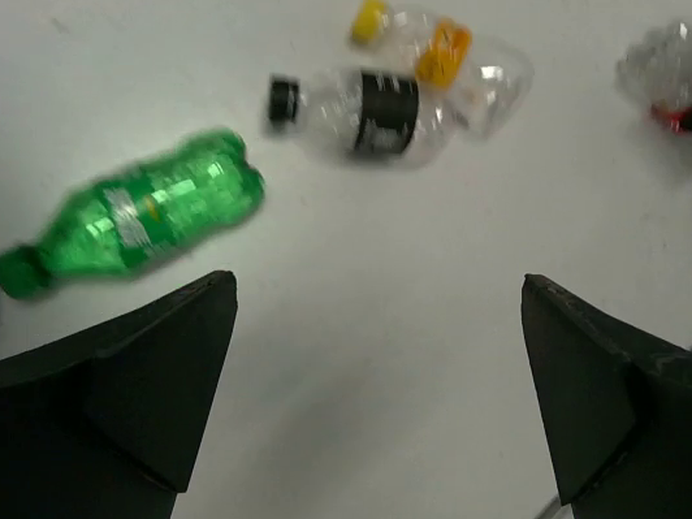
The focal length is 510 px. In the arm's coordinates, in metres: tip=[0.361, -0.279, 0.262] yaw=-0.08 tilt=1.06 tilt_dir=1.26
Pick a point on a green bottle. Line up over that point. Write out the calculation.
Green bottle: pixel (158, 207)
Going straight down, the gripper lands at: (261, 289)
Error right in the image ≈ -0.070 m
Error up in the image ≈ 0.047 m
Image right, in the arm's axes = (cos(yaw), sin(yaw)) = (cos(-0.08), sin(-0.08)) = (0.997, -0.080)
Image up, in the arm's axes = (-sin(yaw), cos(yaw)) = (0.080, 0.997)
Move = error right * image right + error up * image up = -0.070 * (0.997, -0.080) + 0.047 * (0.080, 0.997) = (-0.066, 0.052) m
Goal = tip + move = (0.361, -0.279) + (-0.066, 0.052) = (0.295, -0.227) m
Length of the move = sqrt((-0.066)^2 + 0.052^2) = 0.084 m
Lined up to begin with (within 0.02 m)? 0.084 >= 0.02, so no
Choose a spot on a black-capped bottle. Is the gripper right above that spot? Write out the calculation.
Black-capped bottle: pixel (347, 113)
Going straight down, the gripper lands at: (261, 289)
Error right in the image ≈ 0.046 m
Error up in the image ≈ 0.119 m
Image right, in the arm's axes = (cos(yaw), sin(yaw)) = (cos(-0.08), sin(-0.08)) = (0.997, -0.080)
Image up, in the arm's axes = (-sin(yaw), cos(yaw)) = (0.080, 0.997)
Move = error right * image right + error up * image up = 0.046 * (0.997, -0.080) + 0.119 * (0.080, 0.997) = (0.055, 0.115) m
Goal = tip + move = (0.361, -0.279) + (0.055, 0.115) = (0.416, -0.164) m
Length of the move = sqrt(0.055^2 + 0.115^2) = 0.127 m
Lined up (within 0.02 m)? 0.127 >= 0.02, so no
